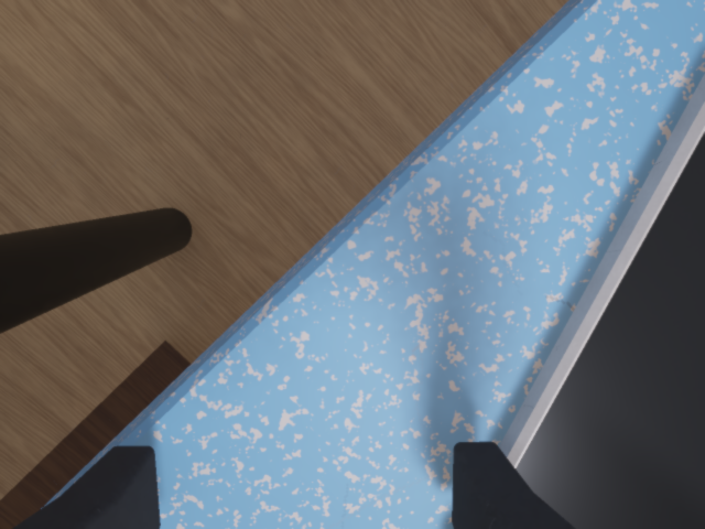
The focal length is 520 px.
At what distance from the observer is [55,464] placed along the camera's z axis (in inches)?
24.61

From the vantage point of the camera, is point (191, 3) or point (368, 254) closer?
point (368, 254)

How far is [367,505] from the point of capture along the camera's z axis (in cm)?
11.8

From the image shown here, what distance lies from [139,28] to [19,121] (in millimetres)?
292

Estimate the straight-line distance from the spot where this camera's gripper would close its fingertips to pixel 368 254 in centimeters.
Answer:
5.0

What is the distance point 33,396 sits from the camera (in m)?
1.084

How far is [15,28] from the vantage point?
38.25 inches

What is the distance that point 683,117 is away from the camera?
0.104 meters

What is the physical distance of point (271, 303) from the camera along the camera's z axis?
0.363ft

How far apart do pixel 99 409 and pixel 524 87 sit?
807 mm

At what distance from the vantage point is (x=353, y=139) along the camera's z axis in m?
1.030

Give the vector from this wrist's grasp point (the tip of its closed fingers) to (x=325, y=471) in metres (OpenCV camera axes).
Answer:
(0.004, 0.000, 0.007)

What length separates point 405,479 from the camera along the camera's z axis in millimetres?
117

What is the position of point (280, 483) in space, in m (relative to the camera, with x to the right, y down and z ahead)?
(-0.016, 0.048, 0.116)

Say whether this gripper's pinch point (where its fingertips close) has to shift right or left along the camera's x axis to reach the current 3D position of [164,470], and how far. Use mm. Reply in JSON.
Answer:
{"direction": "left", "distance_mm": 31}

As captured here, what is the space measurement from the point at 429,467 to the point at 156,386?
35.44 inches

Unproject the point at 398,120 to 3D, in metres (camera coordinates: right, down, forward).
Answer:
(0.090, -0.282, 1.028)

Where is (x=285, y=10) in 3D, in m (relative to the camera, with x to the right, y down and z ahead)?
(-0.126, -0.479, 0.987)

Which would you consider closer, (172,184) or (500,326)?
(500,326)

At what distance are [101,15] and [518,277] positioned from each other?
110.2 centimetres

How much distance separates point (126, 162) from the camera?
101.8 centimetres

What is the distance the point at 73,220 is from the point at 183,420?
1059 millimetres

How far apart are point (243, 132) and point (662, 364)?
3.255 ft
